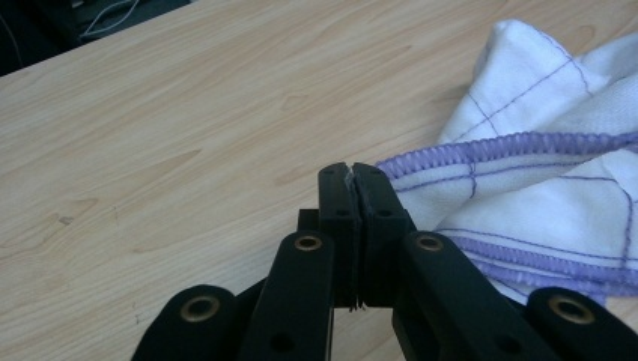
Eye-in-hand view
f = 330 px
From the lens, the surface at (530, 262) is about 14 centimeters away.
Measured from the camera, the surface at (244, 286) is 17 centimeters away.
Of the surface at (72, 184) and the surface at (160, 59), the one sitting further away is the surface at (160, 59).
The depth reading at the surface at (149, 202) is 20 centimeters.
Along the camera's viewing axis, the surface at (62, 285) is 18 centimeters out.
